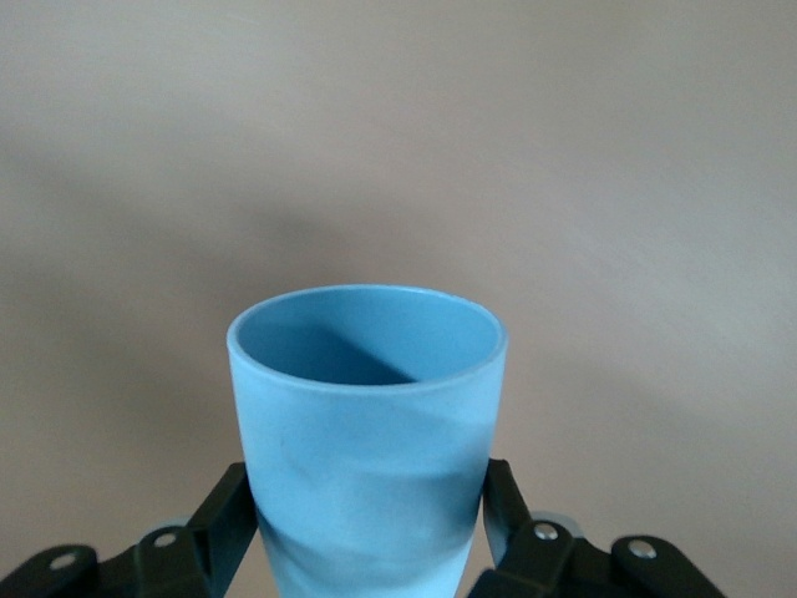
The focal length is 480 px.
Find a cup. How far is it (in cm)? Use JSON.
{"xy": [380, 466], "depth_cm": 11.4}
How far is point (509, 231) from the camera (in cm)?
34.4
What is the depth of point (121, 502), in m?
0.44
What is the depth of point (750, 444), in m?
0.34
